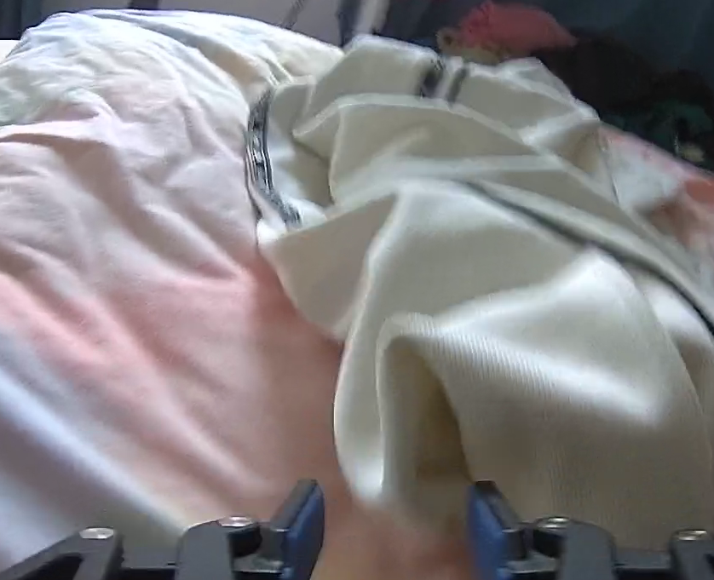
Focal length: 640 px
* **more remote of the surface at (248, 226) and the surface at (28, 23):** The surface at (28, 23).
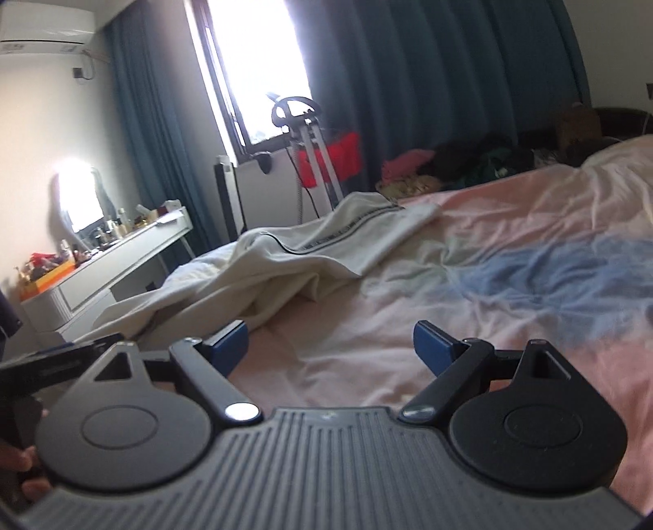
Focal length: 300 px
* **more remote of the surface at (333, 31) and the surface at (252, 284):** The surface at (333, 31).
